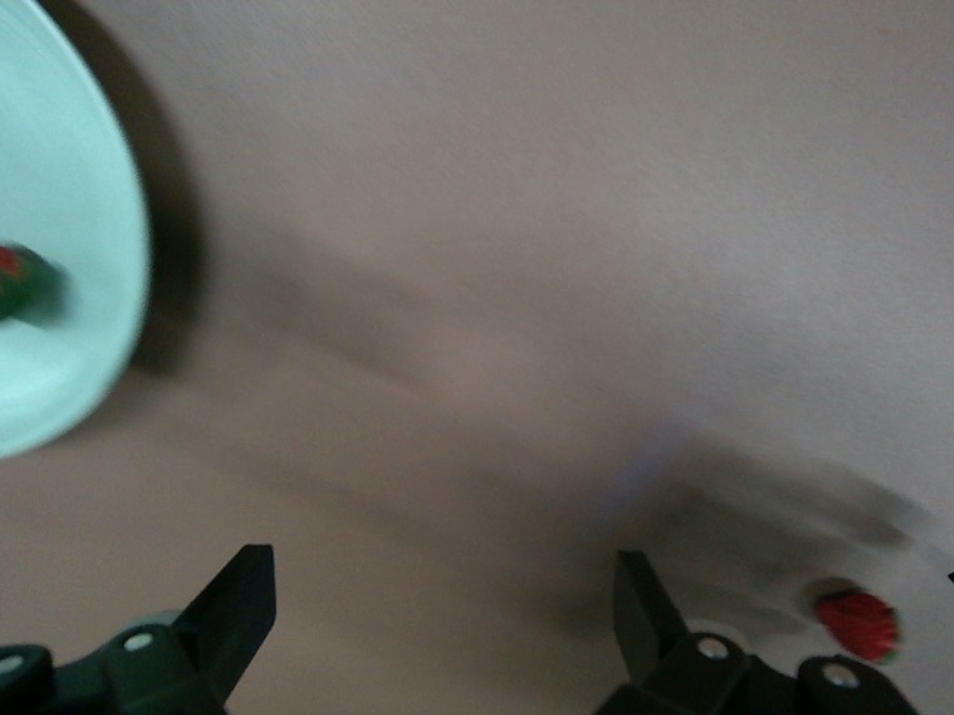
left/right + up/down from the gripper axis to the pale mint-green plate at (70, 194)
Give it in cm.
14.3cm to the left and 12.1cm up
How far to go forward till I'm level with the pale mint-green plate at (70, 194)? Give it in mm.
Around 60mm
